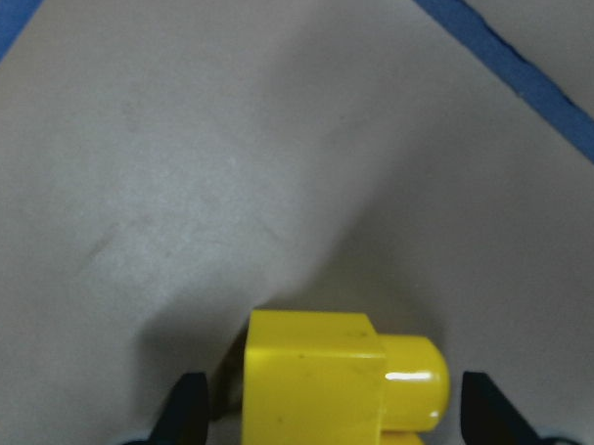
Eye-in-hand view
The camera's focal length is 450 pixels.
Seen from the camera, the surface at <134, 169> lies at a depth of 13.9 centimeters.
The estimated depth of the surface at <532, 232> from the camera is 14.7 centimeters.
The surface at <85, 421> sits 15.1 centimeters from the camera.
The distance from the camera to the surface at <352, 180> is 14.2 centimeters.
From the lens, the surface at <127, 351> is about 14.7 centimeters away.
